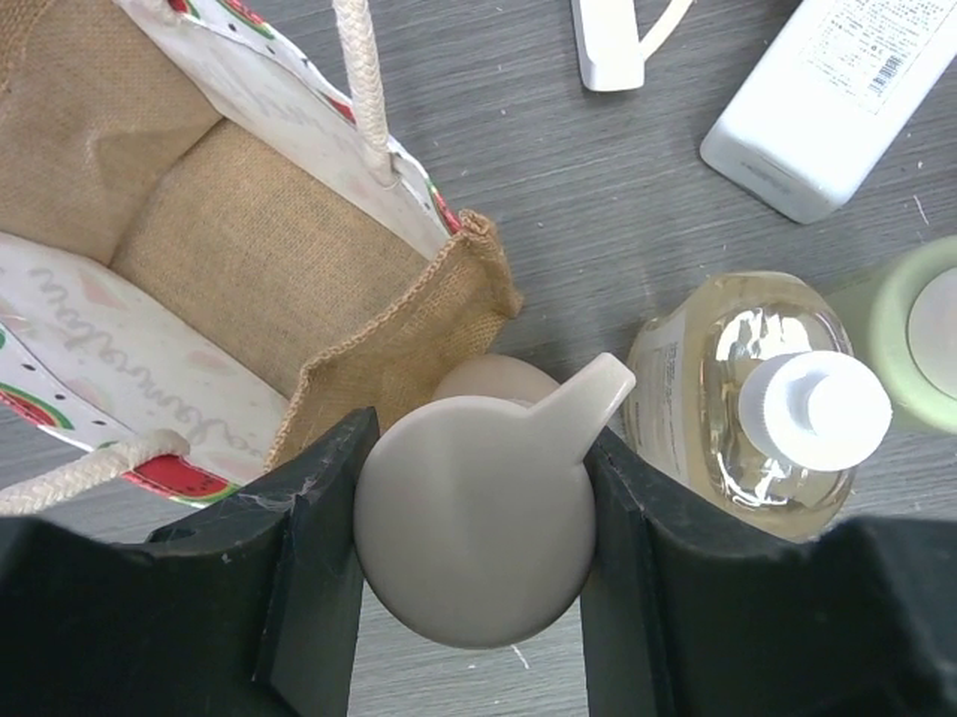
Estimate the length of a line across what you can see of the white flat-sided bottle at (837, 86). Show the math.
True size ≈ 7.4 cm
Opposite edges: (773, 40), (899, 131)
Size in the image = √((899 − 773)² + (131 − 40)²) = 155 px
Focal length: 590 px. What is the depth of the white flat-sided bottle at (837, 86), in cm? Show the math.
Depth = focal length × true size / size in the image = 590 × 7.4 / 155 = 28.2 cm
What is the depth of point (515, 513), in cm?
10.8
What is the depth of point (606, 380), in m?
0.117
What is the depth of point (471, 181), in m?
0.339
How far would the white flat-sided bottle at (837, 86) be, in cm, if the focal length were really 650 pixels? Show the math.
Depth = focal length × true size / size in the image = 650 × 7.4 / 155 = 31.0 cm
